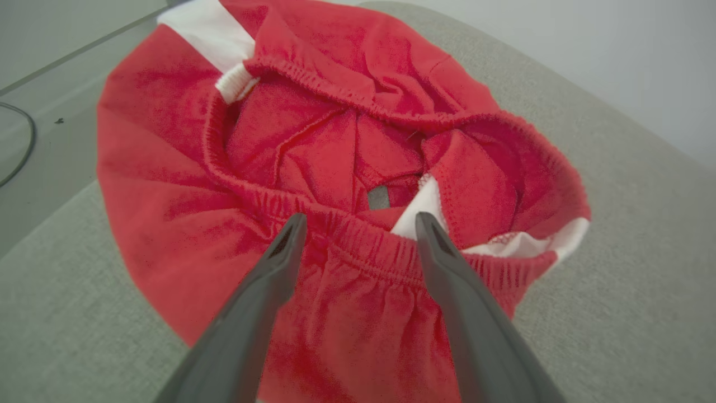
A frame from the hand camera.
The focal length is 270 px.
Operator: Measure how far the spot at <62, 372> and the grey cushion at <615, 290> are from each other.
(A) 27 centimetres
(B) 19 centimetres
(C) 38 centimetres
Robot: A
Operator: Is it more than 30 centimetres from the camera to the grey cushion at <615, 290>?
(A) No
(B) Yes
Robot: A
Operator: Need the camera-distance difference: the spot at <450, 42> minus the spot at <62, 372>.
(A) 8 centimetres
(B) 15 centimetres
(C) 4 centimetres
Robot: B
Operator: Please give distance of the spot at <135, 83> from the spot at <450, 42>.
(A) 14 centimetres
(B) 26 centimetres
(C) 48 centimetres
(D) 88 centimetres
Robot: B
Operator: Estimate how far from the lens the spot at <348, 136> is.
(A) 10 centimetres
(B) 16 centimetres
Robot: B
